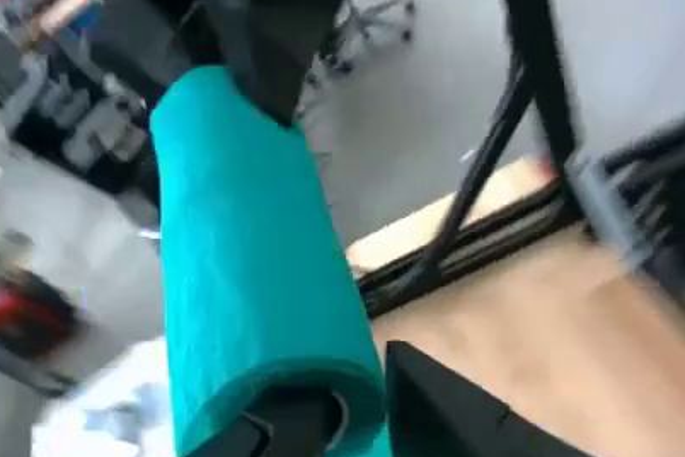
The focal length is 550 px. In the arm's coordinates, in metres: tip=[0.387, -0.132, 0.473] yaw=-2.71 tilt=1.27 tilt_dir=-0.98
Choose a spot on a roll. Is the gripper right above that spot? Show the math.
Roll: pixel (254, 285)
Where the gripper would land: (359, 366)
Error right in the picture ~ -0.010 m
Error up in the picture ~ 0.005 m
Picture right, in the arm's axes = (cos(yaw), sin(yaw)) = (cos(-2.71), sin(-2.71)) = (-0.908, -0.418)
Picture up, in the arm's axes = (-sin(yaw), cos(yaw)) = (0.418, -0.908)
Move = error right * picture right + error up * picture up = -0.010 * (-0.908, -0.418) + 0.005 * (0.418, -0.908) = (0.011, 0.000) m
Target = tip + move = (0.387, -0.132) + (0.011, 0.000) = (0.398, -0.132) m
Length of the move = sqrt(0.011**2 + 0.000**2) = 0.011 m
Lined up (within 0.02 m)? 0.011 < 0.02, so yes
